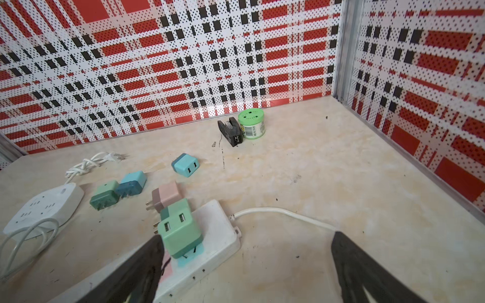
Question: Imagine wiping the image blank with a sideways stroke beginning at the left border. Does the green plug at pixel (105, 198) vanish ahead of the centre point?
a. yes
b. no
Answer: a

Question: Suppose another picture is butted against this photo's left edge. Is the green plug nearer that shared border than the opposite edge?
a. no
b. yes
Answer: b

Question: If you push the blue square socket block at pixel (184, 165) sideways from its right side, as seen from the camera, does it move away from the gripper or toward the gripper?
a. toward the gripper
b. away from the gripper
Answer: b

